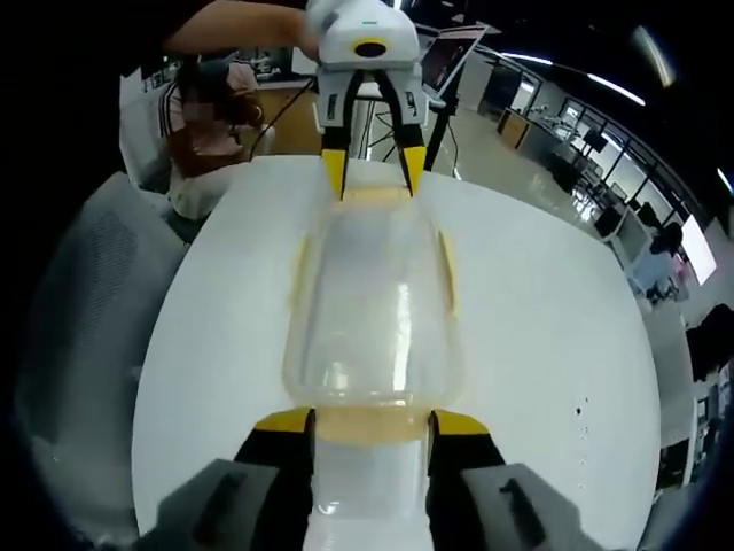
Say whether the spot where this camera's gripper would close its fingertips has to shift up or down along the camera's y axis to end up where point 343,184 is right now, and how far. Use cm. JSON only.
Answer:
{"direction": "up", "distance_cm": 15.7}

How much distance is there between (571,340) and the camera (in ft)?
0.978

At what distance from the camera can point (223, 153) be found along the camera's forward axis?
2.055ft

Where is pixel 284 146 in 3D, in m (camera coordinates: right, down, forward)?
(-0.551, -0.974, 1.313)

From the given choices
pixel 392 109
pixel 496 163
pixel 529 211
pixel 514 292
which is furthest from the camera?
pixel 496 163

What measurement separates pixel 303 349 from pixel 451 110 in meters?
0.707

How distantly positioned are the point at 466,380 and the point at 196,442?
296 mm

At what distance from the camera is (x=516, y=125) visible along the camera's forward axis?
9.868ft

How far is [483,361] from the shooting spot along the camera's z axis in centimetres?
25.8

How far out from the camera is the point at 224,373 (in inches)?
8.07

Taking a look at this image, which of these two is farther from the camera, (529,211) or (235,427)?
(529,211)

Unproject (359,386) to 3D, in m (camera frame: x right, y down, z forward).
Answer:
(-0.007, 0.073, 0.181)

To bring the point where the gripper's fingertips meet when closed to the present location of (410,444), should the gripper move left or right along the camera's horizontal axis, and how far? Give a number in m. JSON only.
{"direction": "right", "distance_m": 0.029}

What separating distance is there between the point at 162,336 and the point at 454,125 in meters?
4.519

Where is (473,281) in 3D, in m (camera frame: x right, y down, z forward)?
(0.149, -0.017, 0.321)

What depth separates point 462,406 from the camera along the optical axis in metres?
0.225

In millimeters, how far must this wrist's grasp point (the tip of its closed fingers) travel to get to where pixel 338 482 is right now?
130

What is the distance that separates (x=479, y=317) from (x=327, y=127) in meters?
0.279

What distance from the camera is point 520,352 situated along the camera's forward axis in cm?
27.0

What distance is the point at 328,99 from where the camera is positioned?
159 millimetres

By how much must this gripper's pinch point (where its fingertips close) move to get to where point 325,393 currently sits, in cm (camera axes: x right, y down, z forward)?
(-4.6, 2.5, 5.4)

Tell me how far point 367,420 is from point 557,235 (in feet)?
2.094

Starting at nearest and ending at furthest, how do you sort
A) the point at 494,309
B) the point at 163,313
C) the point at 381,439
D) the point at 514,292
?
the point at 381,439 → the point at 163,313 → the point at 494,309 → the point at 514,292

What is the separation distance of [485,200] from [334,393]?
494 millimetres

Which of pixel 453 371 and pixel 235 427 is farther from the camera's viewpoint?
pixel 453 371

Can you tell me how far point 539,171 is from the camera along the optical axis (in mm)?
3001

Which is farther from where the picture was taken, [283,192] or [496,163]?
[496,163]
